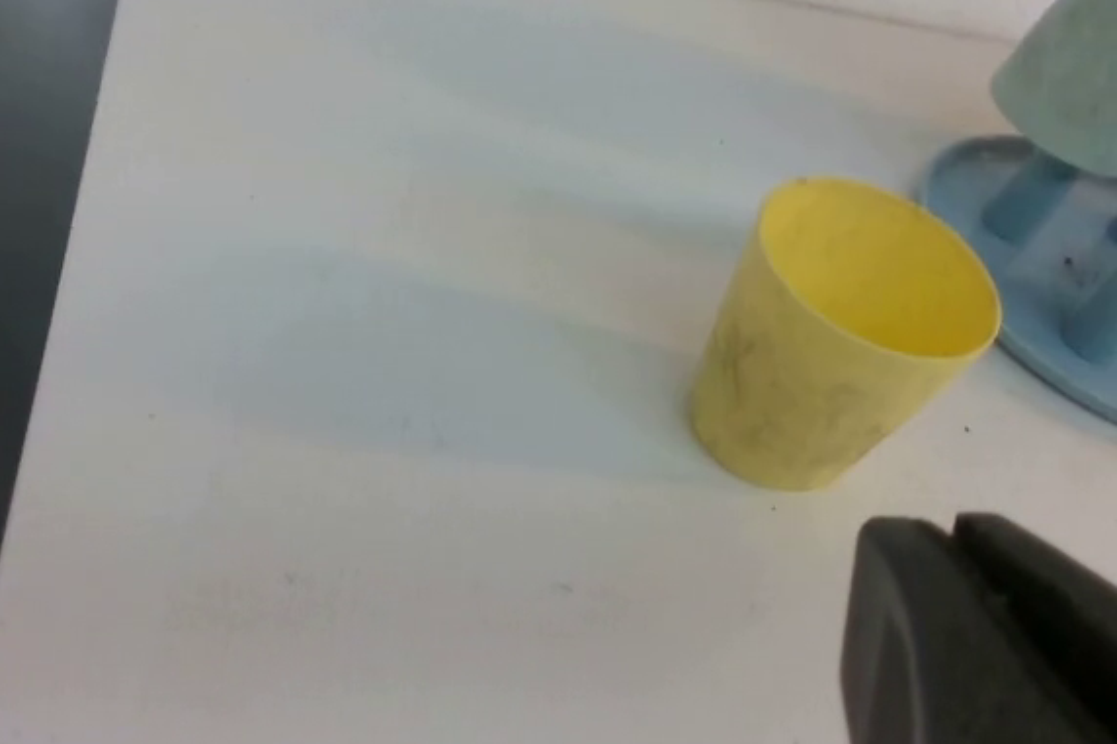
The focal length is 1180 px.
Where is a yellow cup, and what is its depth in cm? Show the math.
Position in the image: (858, 303)
Endpoints: (786, 490), (908, 202)
Span in pixels = sqrt((908 - 786)^2 + (490 - 202)^2) = 313 px
True span: about 10.2 cm
Depth = focal length * true span / span in pixels = 1180 * 10.2 / 313 = 38.5 cm
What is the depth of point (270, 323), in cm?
39.4
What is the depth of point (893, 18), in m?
0.63
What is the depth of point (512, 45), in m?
0.53
